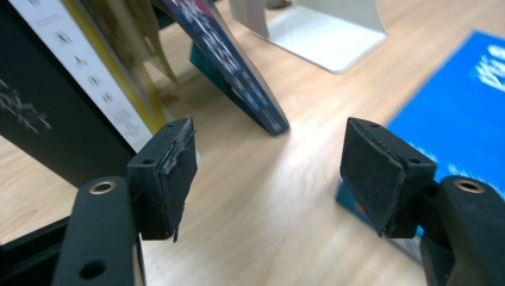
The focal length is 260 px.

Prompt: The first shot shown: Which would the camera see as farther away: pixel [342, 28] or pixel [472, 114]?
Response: I'd go with pixel [342, 28].

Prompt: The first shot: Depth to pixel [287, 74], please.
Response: Estimated at 0.270 m.

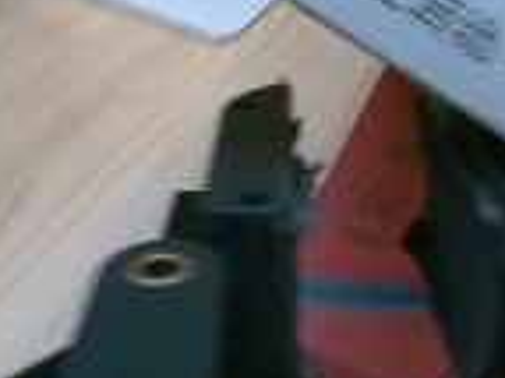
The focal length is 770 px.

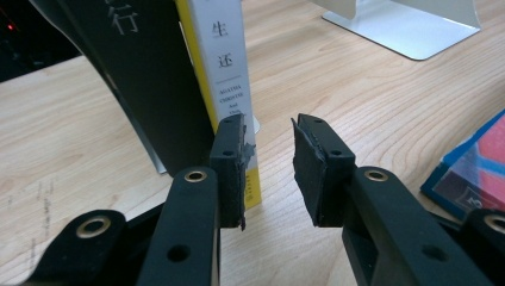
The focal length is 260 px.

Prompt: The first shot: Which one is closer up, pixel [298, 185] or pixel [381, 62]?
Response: Pixel [298, 185], it seems.

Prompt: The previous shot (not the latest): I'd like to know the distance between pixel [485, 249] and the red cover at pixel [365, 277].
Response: The distance is about 0.079 m.

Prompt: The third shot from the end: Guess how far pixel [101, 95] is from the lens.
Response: Its depth is about 0.123 m.

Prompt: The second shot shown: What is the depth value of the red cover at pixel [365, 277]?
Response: Estimated at 0.163 m.

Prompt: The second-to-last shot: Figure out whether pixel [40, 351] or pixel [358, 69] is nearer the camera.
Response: The nearer one is pixel [40, 351].

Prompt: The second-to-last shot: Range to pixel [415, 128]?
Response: 0.188 m from the camera.

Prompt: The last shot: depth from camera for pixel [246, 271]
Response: About 0.136 m.

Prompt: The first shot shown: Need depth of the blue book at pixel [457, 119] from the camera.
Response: 0.165 m, roughly.

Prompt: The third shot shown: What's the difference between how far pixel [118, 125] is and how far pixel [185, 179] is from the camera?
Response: Approximately 0.154 m.

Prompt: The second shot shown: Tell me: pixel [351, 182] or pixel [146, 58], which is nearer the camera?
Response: pixel [351, 182]

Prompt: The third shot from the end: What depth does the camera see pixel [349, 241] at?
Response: Depth: 0.163 m.

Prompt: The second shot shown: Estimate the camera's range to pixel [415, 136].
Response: Depth: 0.186 m.

